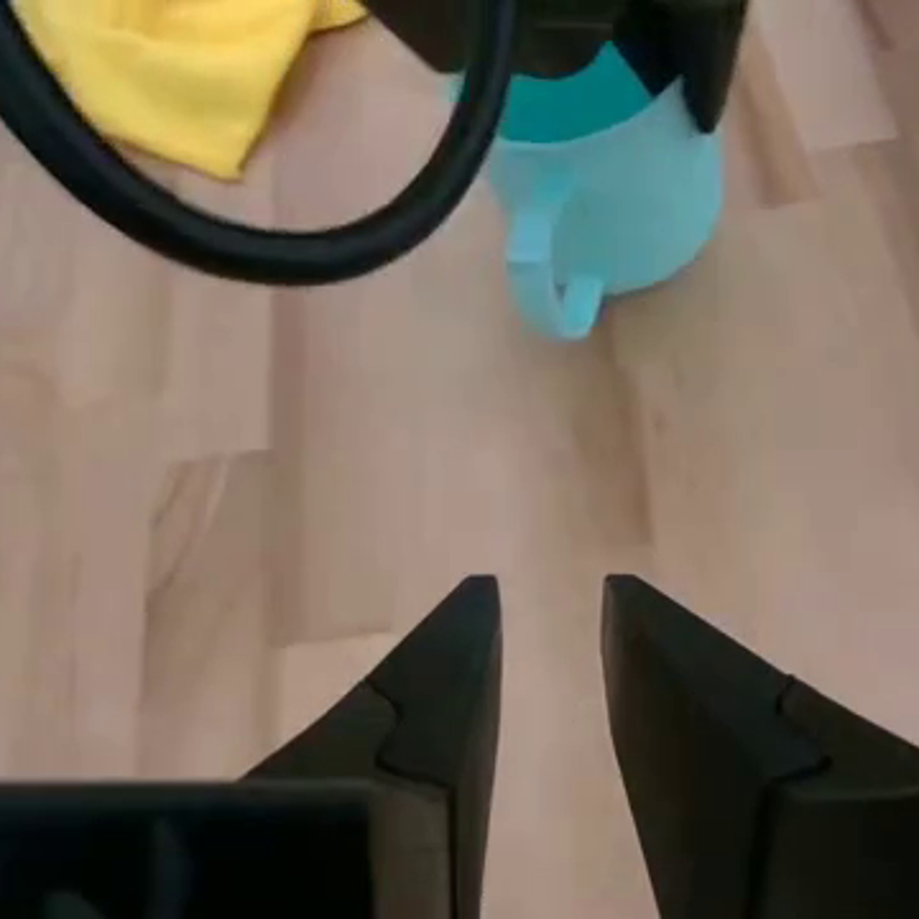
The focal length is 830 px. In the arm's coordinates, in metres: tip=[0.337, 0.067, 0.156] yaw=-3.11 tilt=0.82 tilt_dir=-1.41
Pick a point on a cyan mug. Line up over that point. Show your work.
Cyan mug: at (606, 190)
Going straight down, the gripper lands at: (590, 756)
Gap right in the image ≈ 0.014 m
Gap up in the image ≈ 0.164 m
Image right, in the arm's axes = (cos(yaw), sin(yaw)) = (cos(-3.11), sin(-3.11)) = (-1.000, -0.032)
Image up, in the arm's axes = (-sin(yaw), cos(yaw)) = (0.032, -1.000)
Move = gap right * image right + gap up * image up = 0.014 * (-1.000, -0.032) + 0.164 * (0.032, -1.000) = (-0.009, -0.164) m
Goal = tip + move = (0.337, 0.067) + (-0.009, -0.164) = (0.328, -0.097) m
Distance to move = sqrt((-0.009)^2 + (-0.164)^2) = 0.164 m
Lined up already (within 0.02 m)? 0.164 >= 0.02, so no
